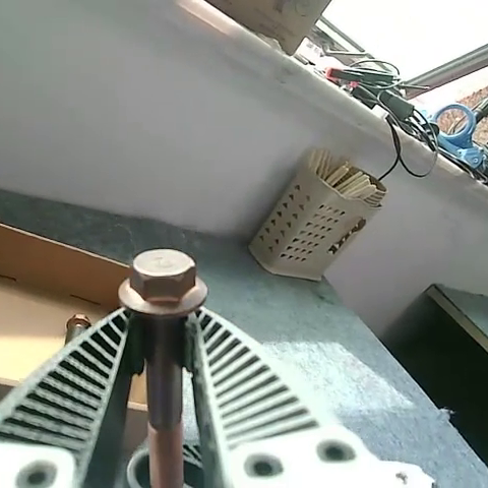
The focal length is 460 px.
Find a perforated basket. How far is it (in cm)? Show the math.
Location: (311, 224)
Edge pixels: (281, 274), (337, 192)
Apparent size = √((337 − 281)² + (274 − 192)²) = 99 px
Real size ≈ 15.4 cm
Depth = focal length × real size / apparent size = 460 × 15.4 / 99 = 71.6 cm
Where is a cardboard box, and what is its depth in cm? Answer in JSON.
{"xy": [24, 282], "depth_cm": 40.3}
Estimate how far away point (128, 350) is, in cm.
11.7
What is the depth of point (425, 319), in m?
1.28
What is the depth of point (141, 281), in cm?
11.6
